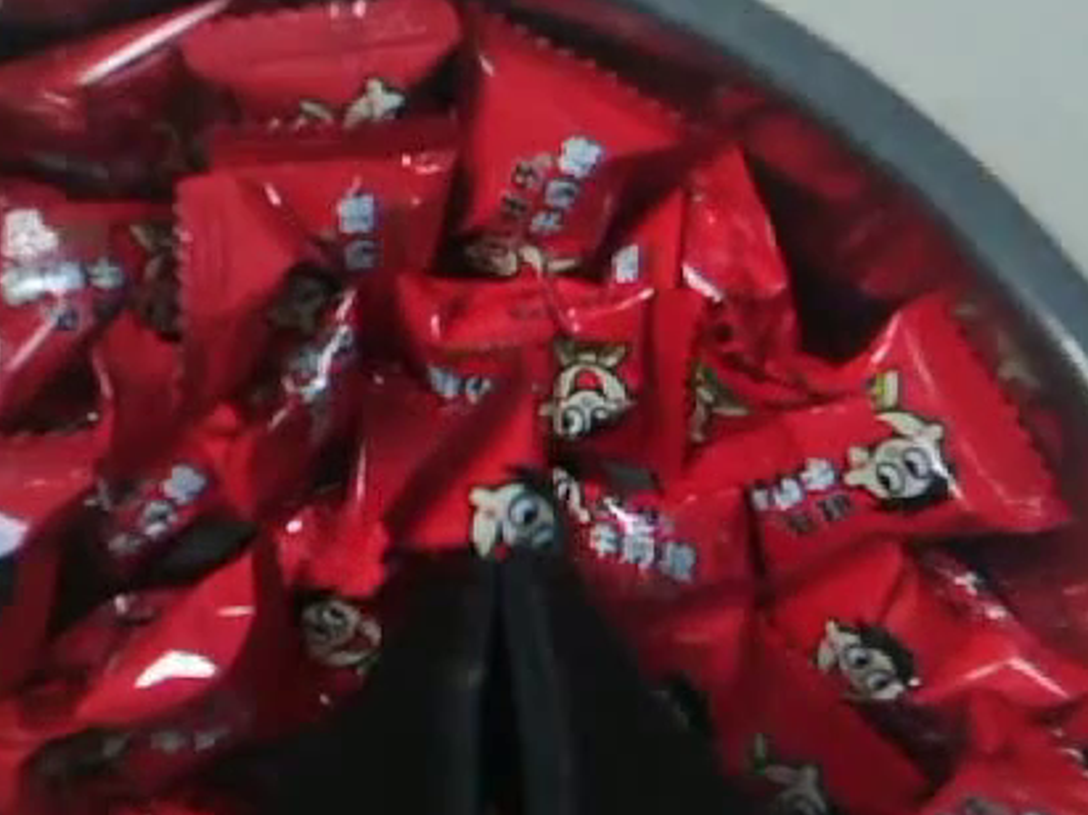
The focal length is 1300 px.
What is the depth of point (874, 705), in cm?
15.6
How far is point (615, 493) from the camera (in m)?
0.162
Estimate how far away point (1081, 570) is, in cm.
15.9
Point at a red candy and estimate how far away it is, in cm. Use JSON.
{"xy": [342, 62], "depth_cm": 14.6}
